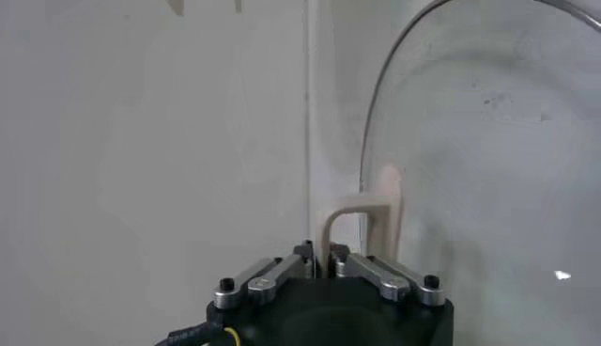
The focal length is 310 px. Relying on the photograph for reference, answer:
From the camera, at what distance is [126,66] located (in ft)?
1.77

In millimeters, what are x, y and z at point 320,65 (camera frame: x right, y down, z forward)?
(28, -179, 499)

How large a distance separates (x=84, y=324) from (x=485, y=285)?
2.333 ft

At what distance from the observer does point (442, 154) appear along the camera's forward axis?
208mm

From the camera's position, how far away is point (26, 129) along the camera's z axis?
1.730ft

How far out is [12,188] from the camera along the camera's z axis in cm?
53.7

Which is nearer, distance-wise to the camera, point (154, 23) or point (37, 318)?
point (154, 23)

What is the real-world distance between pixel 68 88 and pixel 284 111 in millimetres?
379

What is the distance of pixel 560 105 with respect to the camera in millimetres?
131

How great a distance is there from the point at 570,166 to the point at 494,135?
42 mm

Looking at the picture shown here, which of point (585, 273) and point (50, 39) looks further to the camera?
point (50, 39)

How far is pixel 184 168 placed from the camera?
23.00 inches

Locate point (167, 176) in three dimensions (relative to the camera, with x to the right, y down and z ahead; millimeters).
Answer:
(-257, 1, 581)

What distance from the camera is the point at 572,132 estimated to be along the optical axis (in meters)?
0.13

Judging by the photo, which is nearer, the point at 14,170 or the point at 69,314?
the point at 14,170

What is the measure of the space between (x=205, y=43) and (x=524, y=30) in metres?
0.53

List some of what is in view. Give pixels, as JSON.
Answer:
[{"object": "glass", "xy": [480, 141]}]

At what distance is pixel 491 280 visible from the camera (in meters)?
0.17
